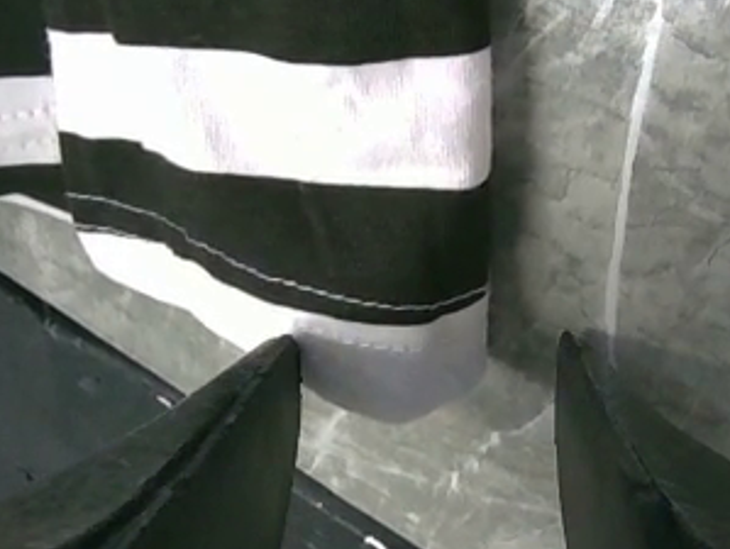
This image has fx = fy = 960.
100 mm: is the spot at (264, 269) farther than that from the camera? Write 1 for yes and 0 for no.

1

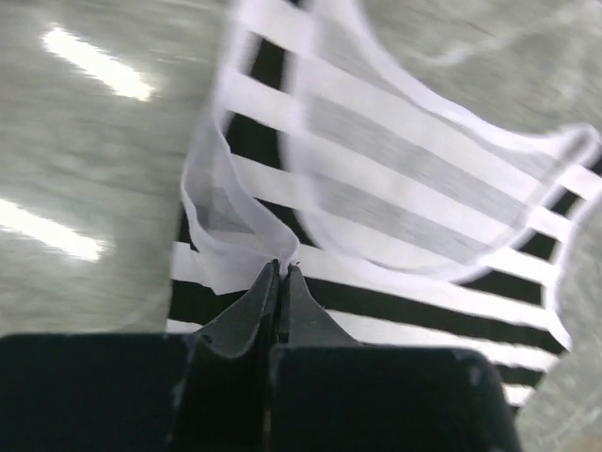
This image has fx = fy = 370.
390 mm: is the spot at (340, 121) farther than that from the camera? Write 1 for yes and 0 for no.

0

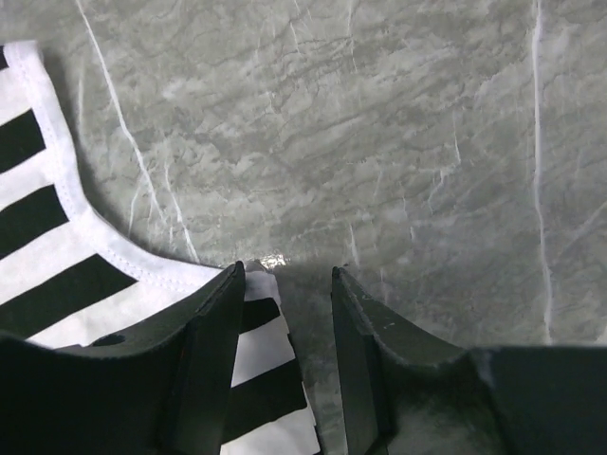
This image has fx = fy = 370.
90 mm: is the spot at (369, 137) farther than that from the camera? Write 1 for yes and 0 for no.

1

